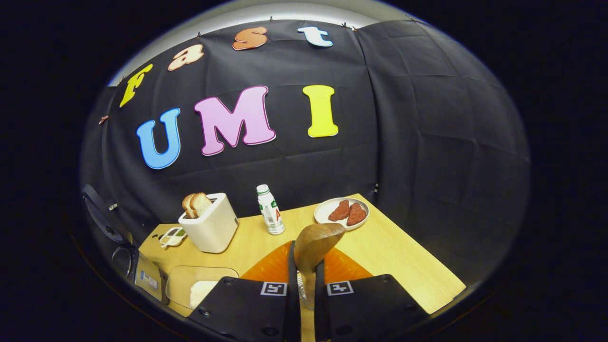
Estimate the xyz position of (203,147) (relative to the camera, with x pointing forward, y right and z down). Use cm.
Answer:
(59.3, -47.2, -14.5)

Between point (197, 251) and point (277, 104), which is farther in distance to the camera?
point (277, 104)

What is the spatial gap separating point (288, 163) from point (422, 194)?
73.0cm

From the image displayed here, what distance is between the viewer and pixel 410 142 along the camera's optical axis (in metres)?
0.65

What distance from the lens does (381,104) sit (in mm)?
725

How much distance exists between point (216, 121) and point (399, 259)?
0.89 m

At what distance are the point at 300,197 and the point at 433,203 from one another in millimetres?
718

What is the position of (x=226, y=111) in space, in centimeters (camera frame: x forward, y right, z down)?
(58.2, -35.7, -33.0)

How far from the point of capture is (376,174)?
907 mm

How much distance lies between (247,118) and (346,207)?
61.2cm

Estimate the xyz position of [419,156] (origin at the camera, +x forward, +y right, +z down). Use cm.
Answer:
(61.5, 58.5, -10.9)

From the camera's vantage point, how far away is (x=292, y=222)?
0.57 m

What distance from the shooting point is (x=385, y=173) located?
82.8cm

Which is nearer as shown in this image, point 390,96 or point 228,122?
point 228,122

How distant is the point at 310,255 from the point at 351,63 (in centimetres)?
106.2

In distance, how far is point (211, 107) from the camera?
55.2 centimetres

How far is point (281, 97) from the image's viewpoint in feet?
2.10

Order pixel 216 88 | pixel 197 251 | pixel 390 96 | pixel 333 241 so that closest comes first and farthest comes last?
1. pixel 333 241
2. pixel 197 251
3. pixel 216 88
4. pixel 390 96

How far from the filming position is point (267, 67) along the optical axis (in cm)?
56.9

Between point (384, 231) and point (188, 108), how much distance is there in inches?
39.21

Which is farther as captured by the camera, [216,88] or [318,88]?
[318,88]

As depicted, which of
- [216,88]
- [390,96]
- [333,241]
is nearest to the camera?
[333,241]

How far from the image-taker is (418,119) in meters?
0.57
